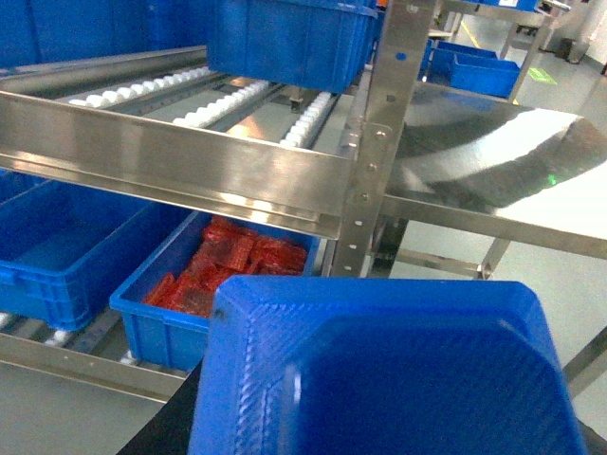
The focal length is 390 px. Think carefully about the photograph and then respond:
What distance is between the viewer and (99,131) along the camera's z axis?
16.65 inches

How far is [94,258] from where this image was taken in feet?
2.71

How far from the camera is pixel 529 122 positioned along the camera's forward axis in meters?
0.97

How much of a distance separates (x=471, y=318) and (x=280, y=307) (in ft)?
0.12

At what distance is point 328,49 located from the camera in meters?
0.79

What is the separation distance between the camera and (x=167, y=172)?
43.7 centimetres

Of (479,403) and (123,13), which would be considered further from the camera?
(123,13)

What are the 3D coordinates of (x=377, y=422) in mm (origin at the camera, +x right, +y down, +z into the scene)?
(10, 30, 60)

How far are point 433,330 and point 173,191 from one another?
0.43 meters

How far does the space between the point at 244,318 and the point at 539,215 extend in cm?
66.0

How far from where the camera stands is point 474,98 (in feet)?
3.48

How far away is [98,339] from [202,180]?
1.864 ft

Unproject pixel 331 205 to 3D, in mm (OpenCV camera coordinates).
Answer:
(21, -33, 424)

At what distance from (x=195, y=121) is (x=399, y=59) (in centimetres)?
28.2

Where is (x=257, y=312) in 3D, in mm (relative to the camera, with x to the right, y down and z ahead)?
(-11, 15, 74)

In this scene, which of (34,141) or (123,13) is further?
(123,13)

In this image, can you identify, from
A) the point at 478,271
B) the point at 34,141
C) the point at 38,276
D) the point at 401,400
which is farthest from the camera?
the point at 478,271

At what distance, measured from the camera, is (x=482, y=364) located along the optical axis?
64 mm

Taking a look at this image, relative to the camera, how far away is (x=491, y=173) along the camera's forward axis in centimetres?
71.2

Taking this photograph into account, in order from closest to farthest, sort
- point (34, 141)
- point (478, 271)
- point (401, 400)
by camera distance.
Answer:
1. point (401, 400)
2. point (34, 141)
3. point (478, 271)

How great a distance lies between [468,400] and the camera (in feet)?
0.21

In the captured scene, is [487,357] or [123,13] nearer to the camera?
[487,357]

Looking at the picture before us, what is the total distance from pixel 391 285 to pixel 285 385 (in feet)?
0.10
